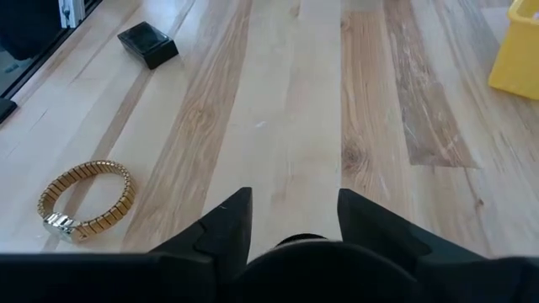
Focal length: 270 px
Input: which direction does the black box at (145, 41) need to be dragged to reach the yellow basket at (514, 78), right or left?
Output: right
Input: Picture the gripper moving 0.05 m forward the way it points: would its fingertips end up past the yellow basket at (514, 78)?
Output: nope
